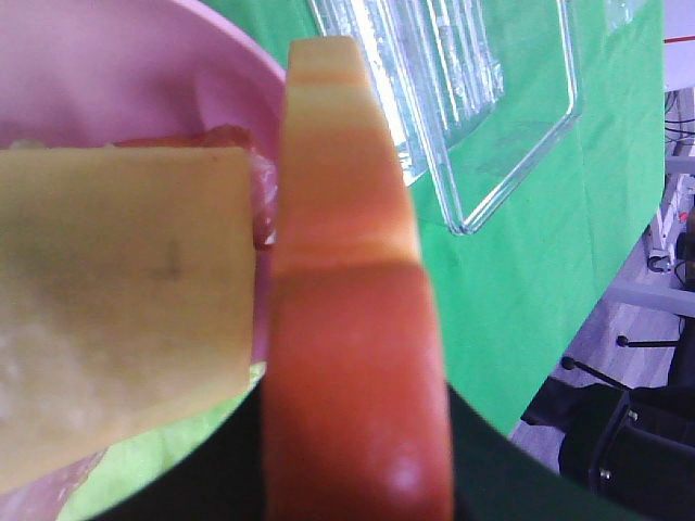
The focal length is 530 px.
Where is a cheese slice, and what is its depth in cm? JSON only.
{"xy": [128, 259], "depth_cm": 13.7}
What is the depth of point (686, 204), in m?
2.681
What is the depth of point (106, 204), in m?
0.133
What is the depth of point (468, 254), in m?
0.319
